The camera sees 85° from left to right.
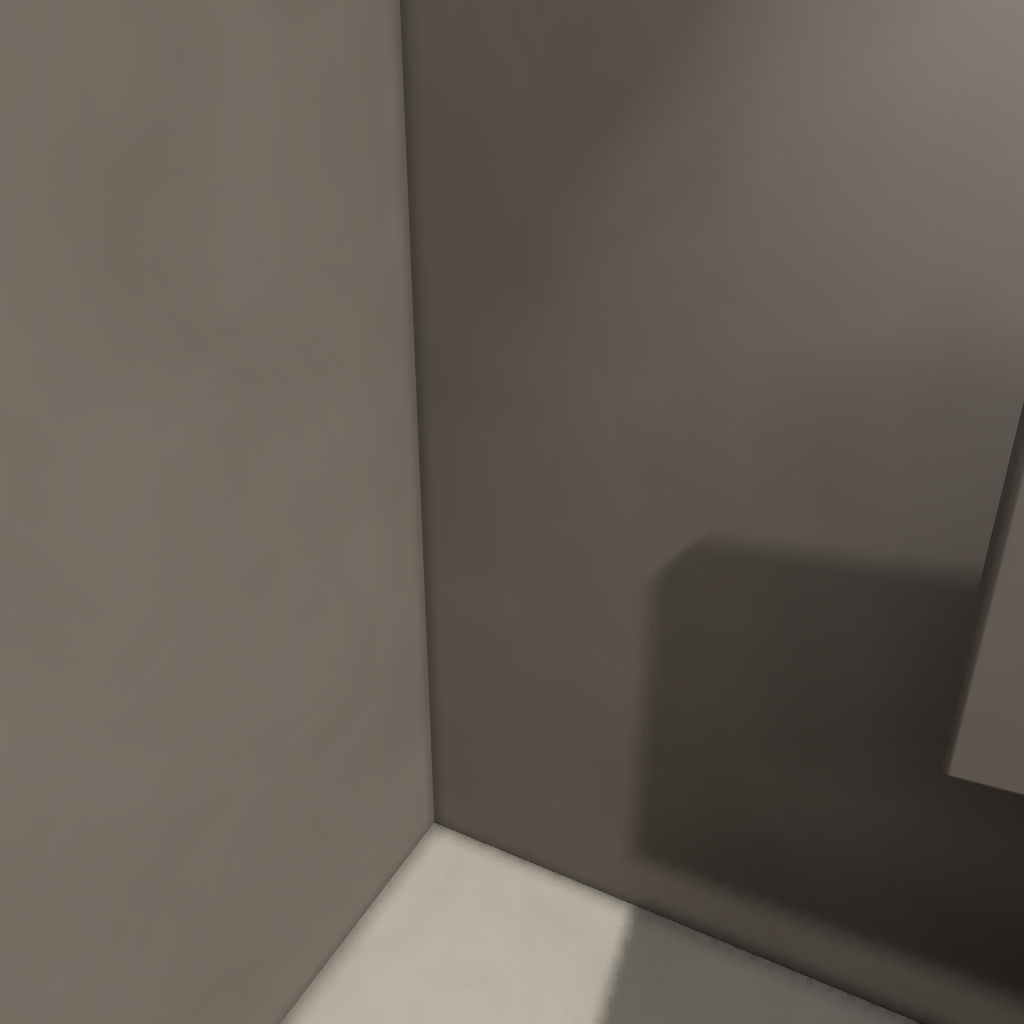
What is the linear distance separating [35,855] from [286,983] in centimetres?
70.7

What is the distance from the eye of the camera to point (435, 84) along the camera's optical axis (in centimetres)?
111.2

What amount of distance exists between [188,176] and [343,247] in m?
0.306

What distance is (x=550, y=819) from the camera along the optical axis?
4.717 ft

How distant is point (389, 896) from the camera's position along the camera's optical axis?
1.414 metres

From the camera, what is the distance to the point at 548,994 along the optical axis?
1197 millimetres

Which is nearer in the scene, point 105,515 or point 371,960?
point 105,515

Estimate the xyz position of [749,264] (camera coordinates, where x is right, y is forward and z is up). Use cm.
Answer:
(40.5, 95.3, 42.3)

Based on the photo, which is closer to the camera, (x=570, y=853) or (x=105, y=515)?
(x=105, y=515)

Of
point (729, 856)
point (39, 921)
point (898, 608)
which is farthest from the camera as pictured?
point (729, 856)

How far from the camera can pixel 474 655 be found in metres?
1.417

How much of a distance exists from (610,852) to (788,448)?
3.475 feet

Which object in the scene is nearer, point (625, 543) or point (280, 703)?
point (280, 703)

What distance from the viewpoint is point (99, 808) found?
2.498 feet

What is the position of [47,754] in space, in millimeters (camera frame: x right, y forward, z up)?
(-579, 696, -303)

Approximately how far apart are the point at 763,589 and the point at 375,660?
0.847 m

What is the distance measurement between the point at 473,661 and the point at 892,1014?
1142 mm

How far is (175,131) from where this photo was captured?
0.747 metres

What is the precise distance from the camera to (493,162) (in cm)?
109.9

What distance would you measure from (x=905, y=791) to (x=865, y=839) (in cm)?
13.9

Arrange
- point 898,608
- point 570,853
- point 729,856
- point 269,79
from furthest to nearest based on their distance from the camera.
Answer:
1. point 570,853
2. point 729,856
3. point 898,608
4. point 269,79

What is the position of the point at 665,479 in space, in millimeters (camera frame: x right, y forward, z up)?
(303, 1102, 64)

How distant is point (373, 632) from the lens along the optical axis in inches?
49.78
